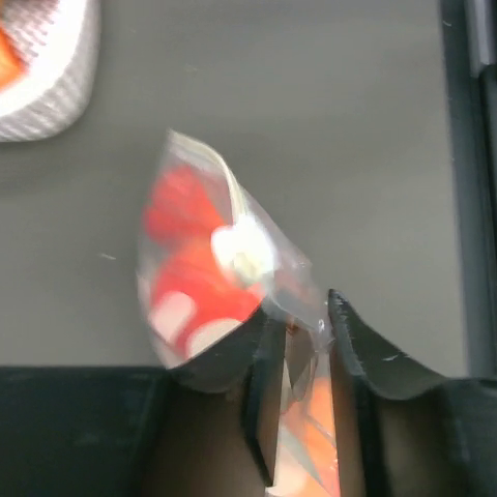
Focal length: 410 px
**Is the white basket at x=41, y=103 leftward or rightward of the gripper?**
My answer: left.

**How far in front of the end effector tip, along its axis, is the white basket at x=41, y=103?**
18.3 cm along the approach axis.

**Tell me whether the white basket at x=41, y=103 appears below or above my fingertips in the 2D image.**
In the 2D image, the white basket at x=41, y=103 is above the fingertips.

